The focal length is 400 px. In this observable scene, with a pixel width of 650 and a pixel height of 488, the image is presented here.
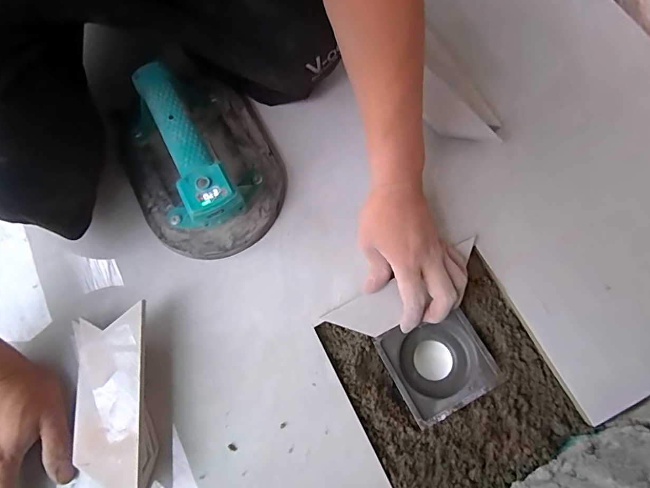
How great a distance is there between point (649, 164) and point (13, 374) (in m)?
0.697

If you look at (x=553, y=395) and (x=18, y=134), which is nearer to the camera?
(x=18, y=134)

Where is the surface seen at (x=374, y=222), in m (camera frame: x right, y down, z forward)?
(0.048, -0.021, 0.391)

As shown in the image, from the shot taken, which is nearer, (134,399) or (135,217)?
(134,399)

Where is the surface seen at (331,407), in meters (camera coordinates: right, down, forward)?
(0.006, 0.162, 0.390)

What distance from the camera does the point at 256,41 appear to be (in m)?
0.397

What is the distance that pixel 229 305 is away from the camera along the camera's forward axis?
0.423 meters

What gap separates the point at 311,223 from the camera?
44.6 centimetres

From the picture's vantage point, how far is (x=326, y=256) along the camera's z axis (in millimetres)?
433

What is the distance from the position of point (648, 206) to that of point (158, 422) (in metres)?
0.575

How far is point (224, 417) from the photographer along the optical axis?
0.390 m

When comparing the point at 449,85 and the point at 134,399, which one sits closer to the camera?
the point at 134,399

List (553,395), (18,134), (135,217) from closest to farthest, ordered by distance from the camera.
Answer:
(18,134), (553,395), (135,217)

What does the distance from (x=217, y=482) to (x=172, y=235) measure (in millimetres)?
252

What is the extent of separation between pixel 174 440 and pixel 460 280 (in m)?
0.320

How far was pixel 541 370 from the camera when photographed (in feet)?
1.335

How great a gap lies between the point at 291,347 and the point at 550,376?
0.868ft

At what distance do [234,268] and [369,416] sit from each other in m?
0.208

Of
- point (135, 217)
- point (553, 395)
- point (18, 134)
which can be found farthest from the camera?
point (135, 217)

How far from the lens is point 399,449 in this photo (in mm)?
386

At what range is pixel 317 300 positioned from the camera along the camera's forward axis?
1.376 feet

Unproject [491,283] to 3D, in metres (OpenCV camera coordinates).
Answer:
(0.178, 0.042, 0.428)

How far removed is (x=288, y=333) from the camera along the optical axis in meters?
0.412
